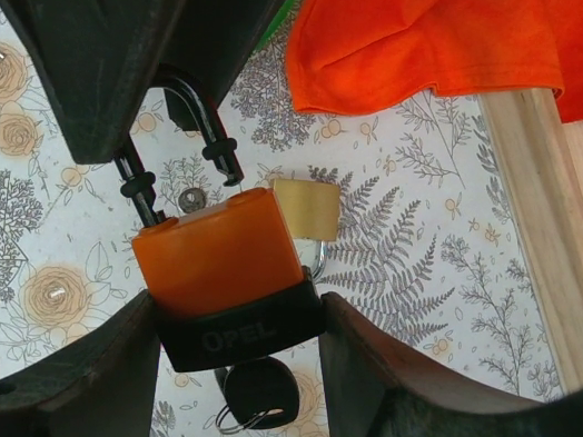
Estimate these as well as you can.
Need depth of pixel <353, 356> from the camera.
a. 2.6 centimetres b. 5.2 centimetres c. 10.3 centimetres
c
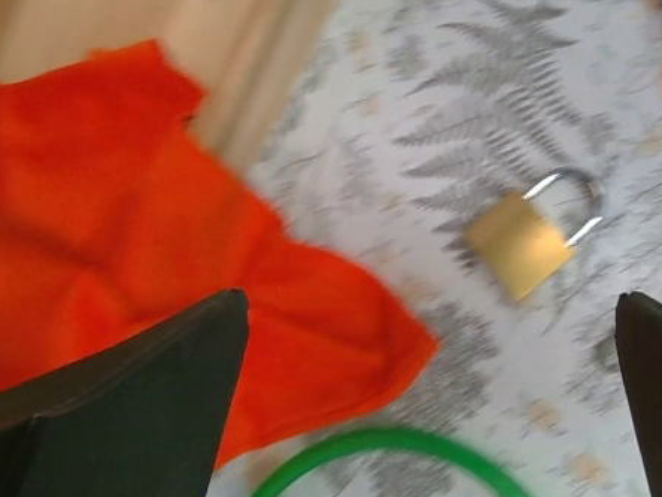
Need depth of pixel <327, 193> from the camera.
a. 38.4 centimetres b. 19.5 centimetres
a
